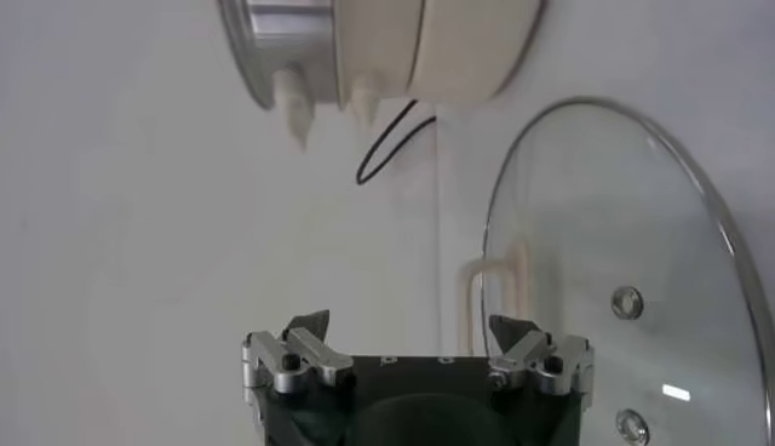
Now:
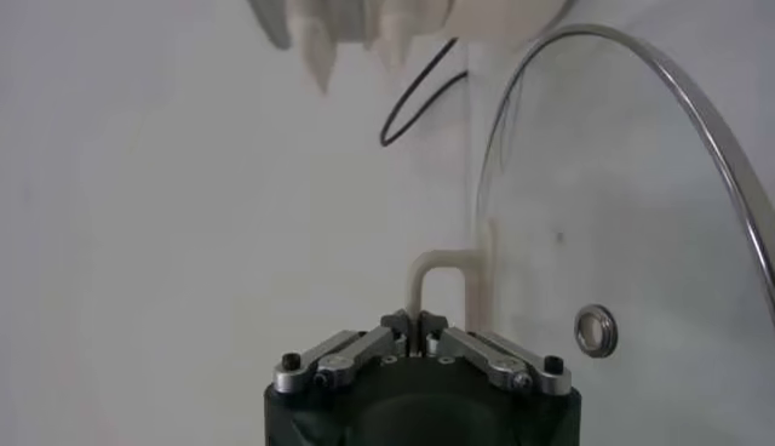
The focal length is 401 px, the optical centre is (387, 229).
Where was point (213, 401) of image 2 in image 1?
[197, 429]
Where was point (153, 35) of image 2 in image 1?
[144, 83]
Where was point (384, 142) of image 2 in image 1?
[360, 181]
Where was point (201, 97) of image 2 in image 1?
[189, 139]
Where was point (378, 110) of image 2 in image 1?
[354, 151]
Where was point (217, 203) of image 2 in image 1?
[203, 237]
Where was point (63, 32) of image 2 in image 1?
[59, 79]
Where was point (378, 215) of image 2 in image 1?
[355, 247]
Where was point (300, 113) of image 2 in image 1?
[282, 154]
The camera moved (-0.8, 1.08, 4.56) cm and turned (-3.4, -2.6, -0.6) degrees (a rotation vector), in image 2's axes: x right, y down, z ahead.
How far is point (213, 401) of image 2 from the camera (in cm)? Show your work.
Match in image 1: (197, 429)
Lens distortion: small
With the camera's turn undone = (197, 429) rotated by (3.4, 2.6, 0.6) degrees = (222, 395)
Shift in x = 222 - 213 = 9 px, too small to triangulate
Estimated depth ~ 55.4 cm
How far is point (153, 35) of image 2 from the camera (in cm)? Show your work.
Match in image 1: (144, 83)
Lens distortion: small
With the camera's turn undone = (144, 83) rotated by (3.4, 2.6, 0.6) degrees = (165, 57)
Shift in y = 57 - 35 = 22 px
Pixels from centre = 57 - 229 = -172 px
Depth = (focal length * move down - pixels from centre * move ahead) / shift = (401 * 1.08 - (-172) * 4.56) / 22 = (433.08 - (-784.32)) / 22 = 1217.4 / 22 = 55.3 cm
